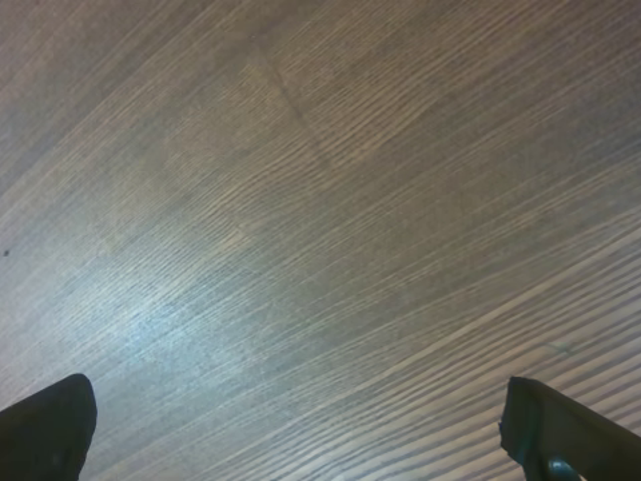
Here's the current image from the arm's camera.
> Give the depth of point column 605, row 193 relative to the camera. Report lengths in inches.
That's 9.6 in.
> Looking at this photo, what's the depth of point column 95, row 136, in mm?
Around 317 mm.
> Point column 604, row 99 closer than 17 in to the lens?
yes
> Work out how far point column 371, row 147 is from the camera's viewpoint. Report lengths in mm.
Close to 271 mm.
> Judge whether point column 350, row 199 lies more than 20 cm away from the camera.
yes
